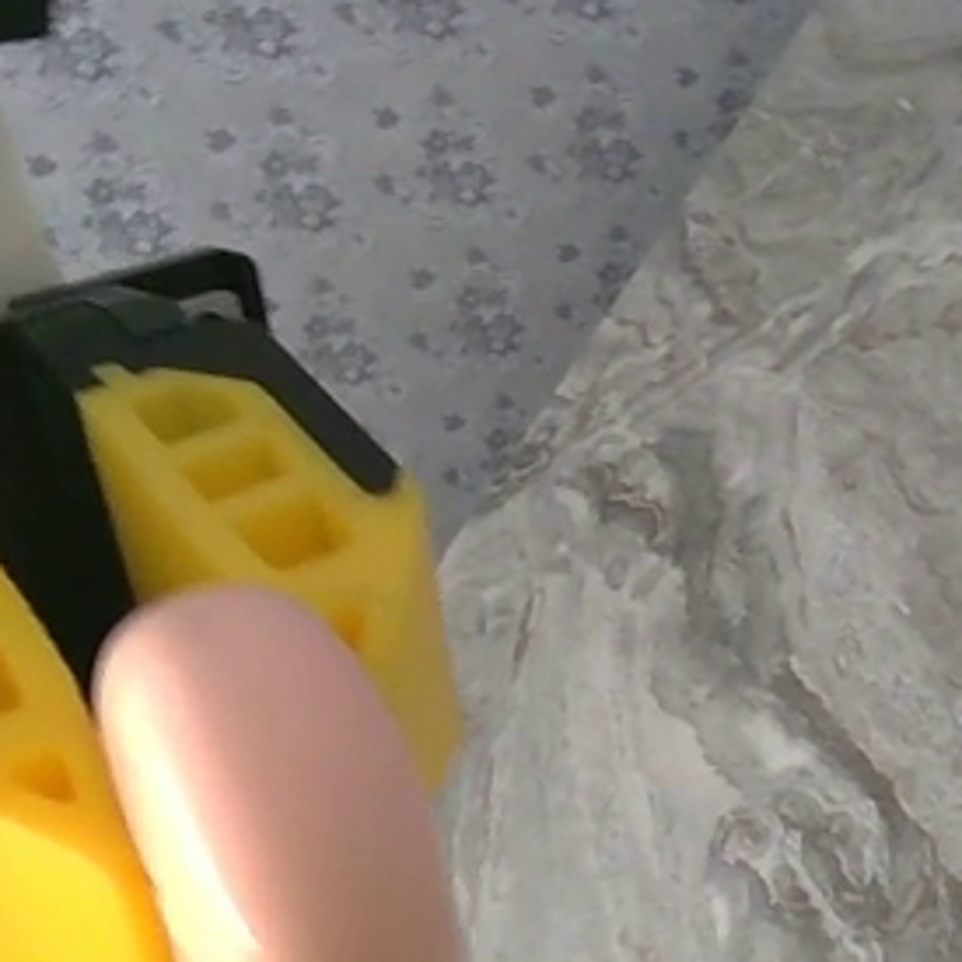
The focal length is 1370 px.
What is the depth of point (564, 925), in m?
0.550
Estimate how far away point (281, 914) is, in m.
0.097
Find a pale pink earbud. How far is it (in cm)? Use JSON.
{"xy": [267, 781], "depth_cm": 10.0}
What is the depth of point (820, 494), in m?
0.543
